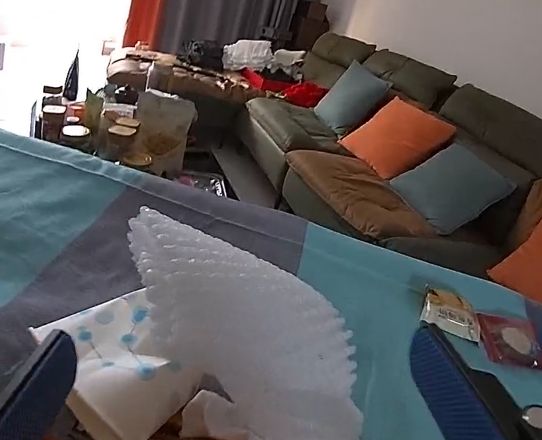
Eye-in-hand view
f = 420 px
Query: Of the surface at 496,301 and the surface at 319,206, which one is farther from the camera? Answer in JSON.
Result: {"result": "surface at 319,206"}
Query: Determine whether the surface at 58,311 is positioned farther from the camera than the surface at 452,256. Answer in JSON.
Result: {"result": false}
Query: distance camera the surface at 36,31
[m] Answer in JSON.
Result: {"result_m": 3.39}
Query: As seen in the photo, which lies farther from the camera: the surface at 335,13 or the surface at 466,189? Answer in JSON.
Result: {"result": "surface at 335,13"}
